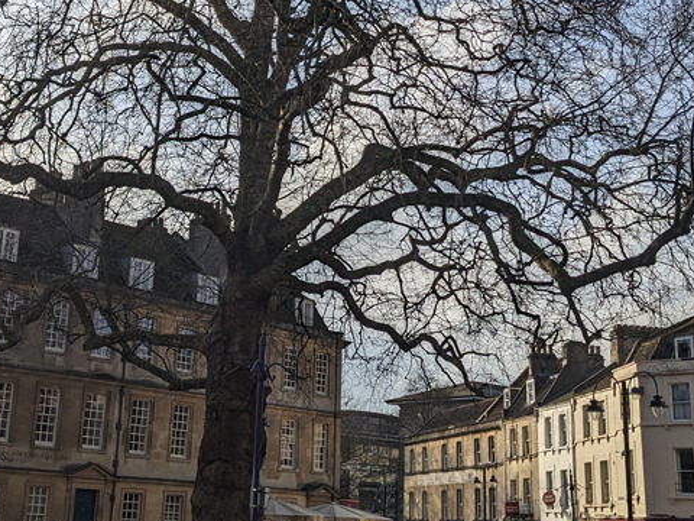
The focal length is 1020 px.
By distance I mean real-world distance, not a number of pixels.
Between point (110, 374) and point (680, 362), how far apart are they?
28.0 m

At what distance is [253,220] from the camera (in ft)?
58.0

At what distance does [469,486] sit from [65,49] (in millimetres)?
65718

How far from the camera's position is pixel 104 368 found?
4289 centimetres

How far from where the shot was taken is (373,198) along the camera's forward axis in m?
16.5

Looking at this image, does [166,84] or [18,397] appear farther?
[18,397]

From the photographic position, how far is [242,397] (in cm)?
1784

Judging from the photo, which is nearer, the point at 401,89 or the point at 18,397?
the point at 401,89

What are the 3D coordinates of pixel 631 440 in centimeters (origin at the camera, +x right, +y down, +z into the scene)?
(1398, 878, 5204)

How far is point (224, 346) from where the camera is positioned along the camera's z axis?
58.9ft

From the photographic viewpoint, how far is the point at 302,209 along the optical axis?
17.2 metres

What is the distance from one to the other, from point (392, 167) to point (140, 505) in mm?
32862

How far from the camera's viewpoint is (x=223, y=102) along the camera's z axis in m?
13.7

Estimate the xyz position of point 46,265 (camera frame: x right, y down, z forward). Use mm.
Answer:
(-6475, 99, 21855)

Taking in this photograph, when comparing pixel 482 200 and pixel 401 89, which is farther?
pixel 482 200

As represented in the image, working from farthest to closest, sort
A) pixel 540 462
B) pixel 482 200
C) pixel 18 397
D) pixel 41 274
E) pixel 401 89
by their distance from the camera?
pixel 540 462 → pixel 18 397 → pixel 41 274 → pixel 482 200 → pixel 401 89

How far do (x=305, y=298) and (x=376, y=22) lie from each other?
34.6 feet

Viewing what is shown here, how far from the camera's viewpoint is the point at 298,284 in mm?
18292

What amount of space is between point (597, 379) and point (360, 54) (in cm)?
5031

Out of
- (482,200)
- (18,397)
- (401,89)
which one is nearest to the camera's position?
(401,89)

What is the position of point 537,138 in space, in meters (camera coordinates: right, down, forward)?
(2.55, -1.66, 13.77)

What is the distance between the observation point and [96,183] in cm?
1680

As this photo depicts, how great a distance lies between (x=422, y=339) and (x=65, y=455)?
2761 cm
